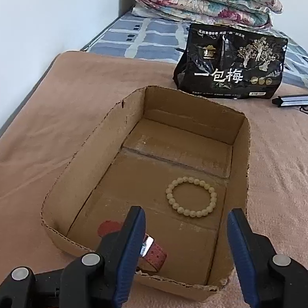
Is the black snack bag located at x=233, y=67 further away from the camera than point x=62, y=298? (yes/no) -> Yes.
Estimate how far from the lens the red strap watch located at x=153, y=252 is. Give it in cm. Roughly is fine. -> 19 centimeters.
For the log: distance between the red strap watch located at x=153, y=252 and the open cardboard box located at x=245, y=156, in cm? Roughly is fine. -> 17 centimeters.
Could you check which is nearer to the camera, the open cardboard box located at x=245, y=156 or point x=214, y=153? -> The open cardboard box located at x=245, y=156.
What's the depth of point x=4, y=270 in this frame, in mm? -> 202 millimeters.
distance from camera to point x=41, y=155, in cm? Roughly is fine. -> 32 centimeters.
